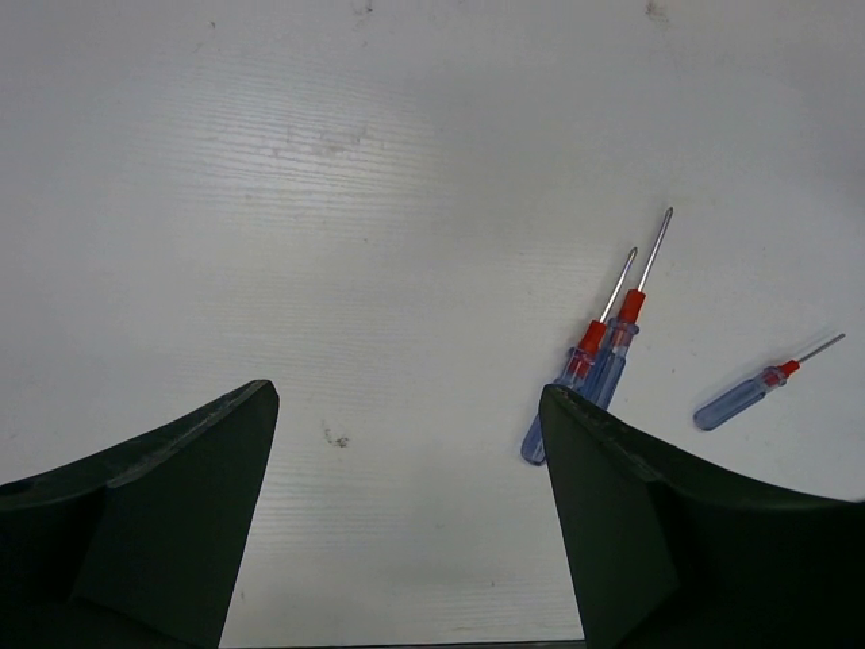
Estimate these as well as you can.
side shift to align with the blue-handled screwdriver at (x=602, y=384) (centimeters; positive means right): 12.0
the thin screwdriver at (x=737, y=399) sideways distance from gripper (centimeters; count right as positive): 22.1
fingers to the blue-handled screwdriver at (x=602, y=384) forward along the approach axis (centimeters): 11.2
